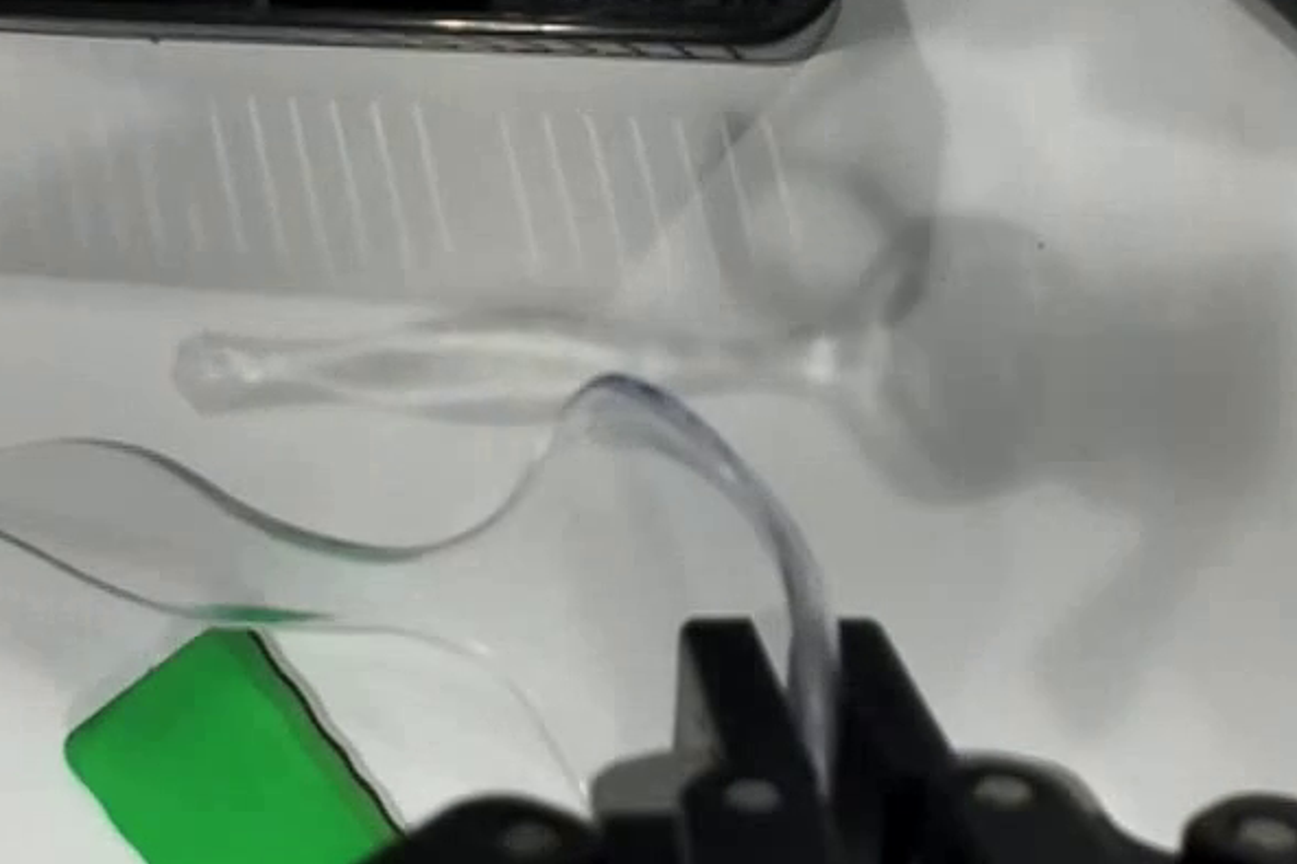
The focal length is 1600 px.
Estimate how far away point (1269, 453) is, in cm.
34.8
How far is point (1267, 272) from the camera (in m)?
0.341
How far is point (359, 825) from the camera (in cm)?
39.1
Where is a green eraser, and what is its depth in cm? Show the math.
Pixel: (206, 760)
Edge pixels: (139, 851), (319, 719)
Size in pixels = sqrt((319 - 139)^2 + (851 - 719)^2) = 223 px
Real size: about 5.7 cm
Depth = focal length * real size / size in pixels = 1600 * 5.7 / 223 = 40.9 cm
